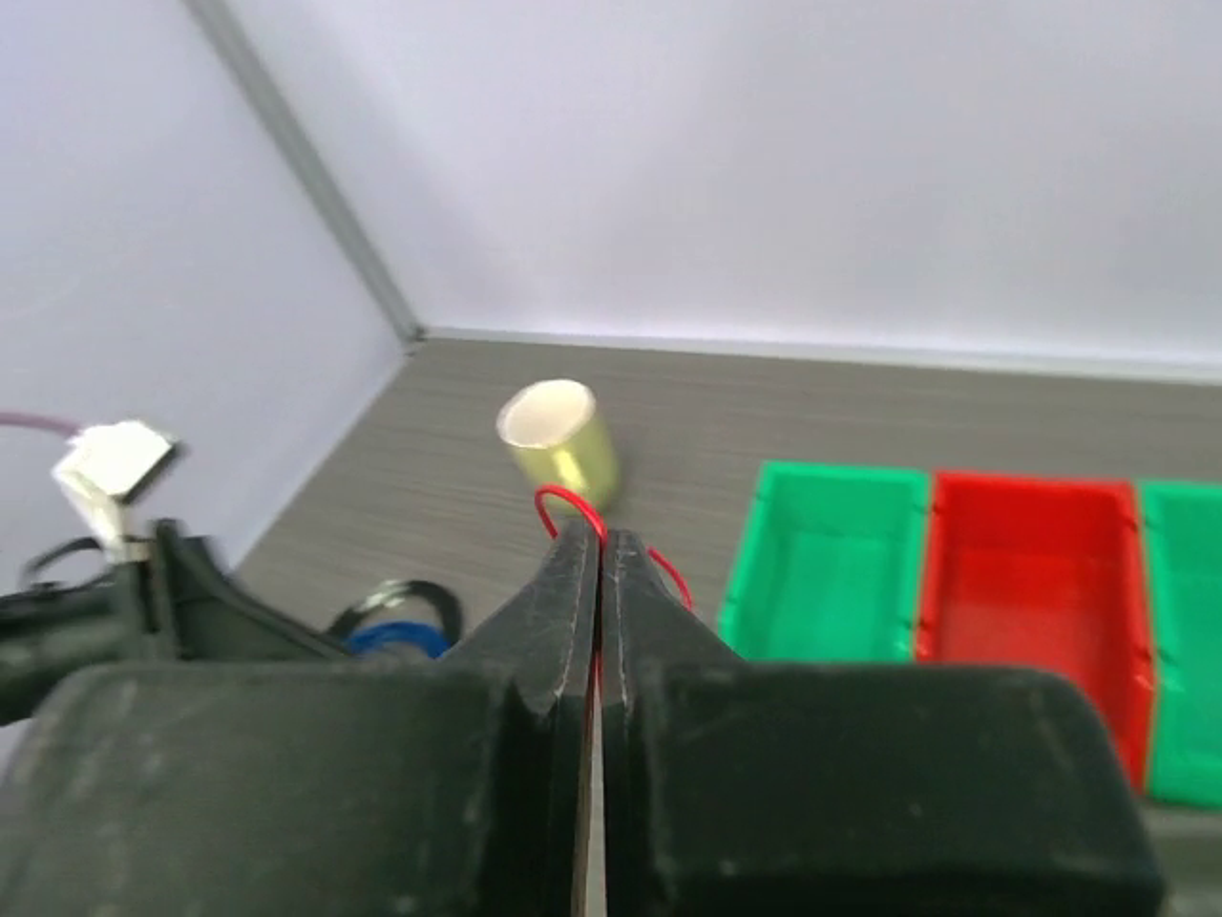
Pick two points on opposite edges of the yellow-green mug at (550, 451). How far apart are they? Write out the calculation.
Physical span ~ 7.8 cm
Edges: (519, 464), (605, 431)
Span in the image = sqrt((605 - 519)**2 + (464 - 431)**2) = 92 px
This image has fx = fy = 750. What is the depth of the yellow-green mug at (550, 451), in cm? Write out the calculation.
Distance = focal length * physical span / span in the image = 750 * 7.8 / 92 = 63.6 cm
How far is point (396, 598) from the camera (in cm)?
69.9
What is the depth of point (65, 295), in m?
0.70
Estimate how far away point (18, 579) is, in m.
0.70
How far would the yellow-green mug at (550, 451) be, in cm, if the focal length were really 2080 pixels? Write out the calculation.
Distance = focal length * physical span / span in the image = 2080 * 7.8 / 92 = 176.3 cm
